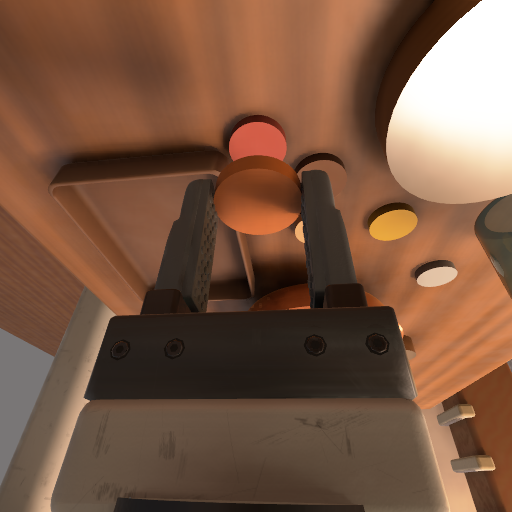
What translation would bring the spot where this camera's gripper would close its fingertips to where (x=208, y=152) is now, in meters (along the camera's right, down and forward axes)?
(-0.031, -0.039, 0.067)

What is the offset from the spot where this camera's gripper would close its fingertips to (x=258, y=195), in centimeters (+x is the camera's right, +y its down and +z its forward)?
(0.0, 0.4, -0.8)

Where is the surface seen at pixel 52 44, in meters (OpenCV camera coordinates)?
(-0.103, -0.107, 0.154)

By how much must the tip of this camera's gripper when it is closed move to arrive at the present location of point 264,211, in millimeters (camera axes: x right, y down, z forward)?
(3, 9, -1)

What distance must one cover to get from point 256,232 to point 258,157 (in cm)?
3.5

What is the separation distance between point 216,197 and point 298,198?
32mm

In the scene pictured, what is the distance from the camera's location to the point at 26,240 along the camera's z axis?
141.9 cm

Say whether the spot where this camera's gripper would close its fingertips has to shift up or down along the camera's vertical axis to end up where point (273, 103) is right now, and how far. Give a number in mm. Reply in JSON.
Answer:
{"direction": "up", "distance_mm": 60}

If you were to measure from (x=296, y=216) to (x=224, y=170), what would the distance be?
0.115 ft

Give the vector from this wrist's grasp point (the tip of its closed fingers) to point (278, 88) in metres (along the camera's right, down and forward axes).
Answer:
(0.012, -0.065, 0.041)

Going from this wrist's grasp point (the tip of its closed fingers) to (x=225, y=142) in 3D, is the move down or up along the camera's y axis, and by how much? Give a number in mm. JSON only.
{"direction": "up", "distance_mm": 46}

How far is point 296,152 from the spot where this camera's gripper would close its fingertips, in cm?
8.8

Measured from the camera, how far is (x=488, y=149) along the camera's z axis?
0.165m

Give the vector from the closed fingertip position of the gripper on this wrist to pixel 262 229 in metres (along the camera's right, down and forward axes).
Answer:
(0.002, 0.016, 0.007)

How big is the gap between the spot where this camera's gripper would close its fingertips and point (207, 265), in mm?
41

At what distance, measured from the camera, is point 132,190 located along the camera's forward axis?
22.5 centimetres

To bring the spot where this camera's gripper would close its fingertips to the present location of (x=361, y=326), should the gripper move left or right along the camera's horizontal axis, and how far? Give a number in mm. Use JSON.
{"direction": "right", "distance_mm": 22}

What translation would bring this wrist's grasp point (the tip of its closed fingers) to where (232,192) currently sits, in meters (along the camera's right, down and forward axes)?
(-0.010, 0.003, -0.009)

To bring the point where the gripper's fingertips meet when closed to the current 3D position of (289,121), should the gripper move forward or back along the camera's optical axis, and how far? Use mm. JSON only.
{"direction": "forward", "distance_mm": 56}

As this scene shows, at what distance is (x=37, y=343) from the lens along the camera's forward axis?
2.474 metres
